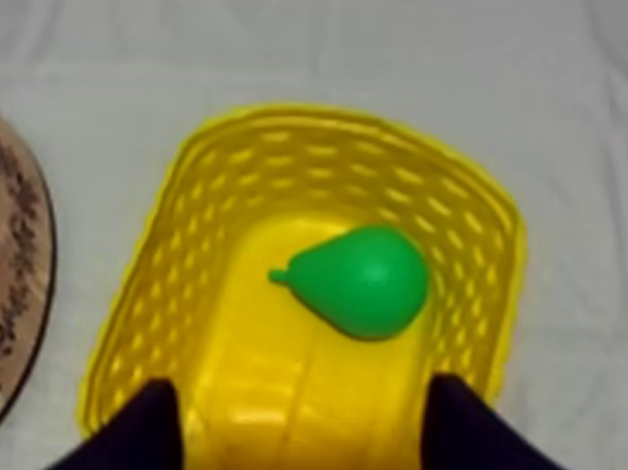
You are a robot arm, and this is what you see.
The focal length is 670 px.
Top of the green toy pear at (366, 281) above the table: 5.4 cm
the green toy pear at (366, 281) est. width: 6.6 cm
